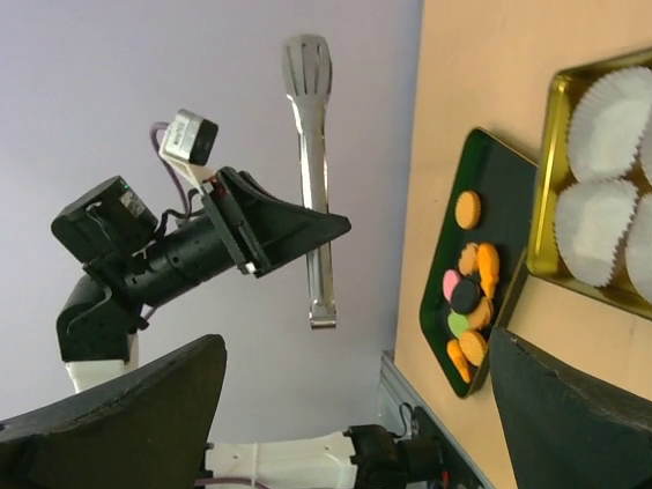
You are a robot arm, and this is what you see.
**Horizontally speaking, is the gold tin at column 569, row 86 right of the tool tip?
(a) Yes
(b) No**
(a) Yes

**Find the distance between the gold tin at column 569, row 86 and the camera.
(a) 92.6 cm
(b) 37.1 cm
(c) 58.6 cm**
(b) 37.1 cm

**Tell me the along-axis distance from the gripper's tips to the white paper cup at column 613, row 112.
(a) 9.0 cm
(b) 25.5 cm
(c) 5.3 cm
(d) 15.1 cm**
(b) 25.5 cm

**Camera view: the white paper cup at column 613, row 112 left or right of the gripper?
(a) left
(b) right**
(b) right

